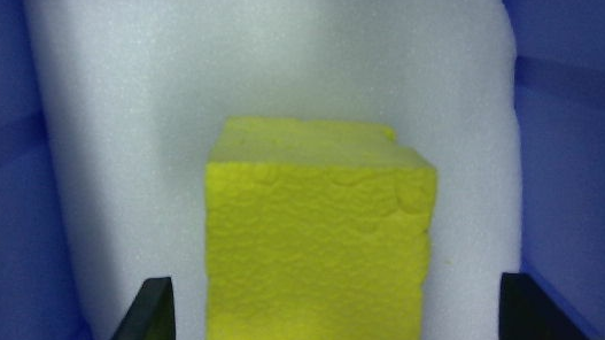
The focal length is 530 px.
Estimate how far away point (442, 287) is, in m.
0.21
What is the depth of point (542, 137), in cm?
18.4
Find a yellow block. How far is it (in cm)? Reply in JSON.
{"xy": [319, 206], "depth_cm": 13.6}
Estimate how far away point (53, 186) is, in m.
0.19
